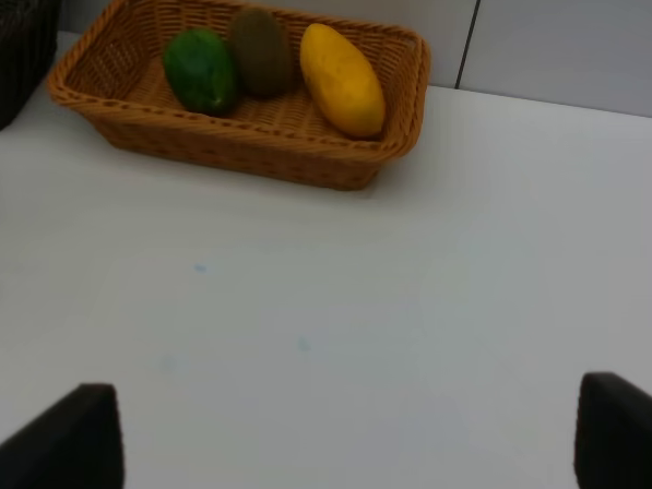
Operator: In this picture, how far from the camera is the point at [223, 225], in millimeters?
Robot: 527 mm.
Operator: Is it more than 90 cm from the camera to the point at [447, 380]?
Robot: No.
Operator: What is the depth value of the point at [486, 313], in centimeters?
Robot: 48.7 cm.
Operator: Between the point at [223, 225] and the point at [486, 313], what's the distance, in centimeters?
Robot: 21.3 cm.
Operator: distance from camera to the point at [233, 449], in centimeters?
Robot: 40.2 cm.
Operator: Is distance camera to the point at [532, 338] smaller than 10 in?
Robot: No.
